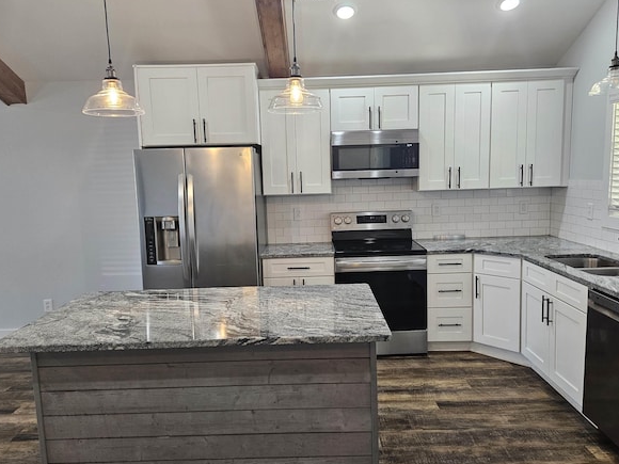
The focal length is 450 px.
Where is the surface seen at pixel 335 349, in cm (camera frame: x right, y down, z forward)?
(11, 49, 185)

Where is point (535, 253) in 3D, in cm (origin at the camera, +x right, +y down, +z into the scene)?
(170, 16, 335)

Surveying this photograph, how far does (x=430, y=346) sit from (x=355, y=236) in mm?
1178

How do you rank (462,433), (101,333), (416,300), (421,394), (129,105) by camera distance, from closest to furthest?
(101,333), (129,105), (462,433), (421,394), (416,300)

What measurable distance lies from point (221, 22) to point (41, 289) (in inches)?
122

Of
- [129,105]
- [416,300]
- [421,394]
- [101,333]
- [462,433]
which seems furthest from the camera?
[416,300]

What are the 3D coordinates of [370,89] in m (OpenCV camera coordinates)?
(0.52, -1.22, 3.81)

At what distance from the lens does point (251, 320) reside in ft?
6.32

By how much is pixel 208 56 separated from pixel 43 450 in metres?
3.14

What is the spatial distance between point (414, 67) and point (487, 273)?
1925 mm

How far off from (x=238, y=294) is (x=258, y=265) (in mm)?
1278

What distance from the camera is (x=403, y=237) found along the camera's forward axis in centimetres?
422

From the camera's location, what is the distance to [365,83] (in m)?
3.81

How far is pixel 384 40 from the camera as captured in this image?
12.3 feet

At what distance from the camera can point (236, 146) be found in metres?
3.76

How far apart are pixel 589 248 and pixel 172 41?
147 inches

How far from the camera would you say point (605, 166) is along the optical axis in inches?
131

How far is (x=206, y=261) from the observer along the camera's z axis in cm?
355

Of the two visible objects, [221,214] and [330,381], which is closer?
[330,381]

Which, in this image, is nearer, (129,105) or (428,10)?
(129,105)

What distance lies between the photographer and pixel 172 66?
365cm

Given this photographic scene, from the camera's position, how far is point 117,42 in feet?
12.1

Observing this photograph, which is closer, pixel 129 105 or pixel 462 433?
pixel 129 105
